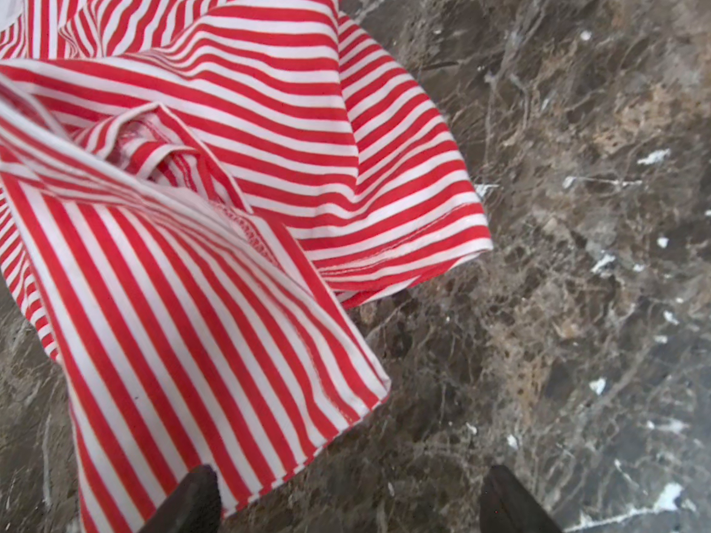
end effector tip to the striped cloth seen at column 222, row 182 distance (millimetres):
117
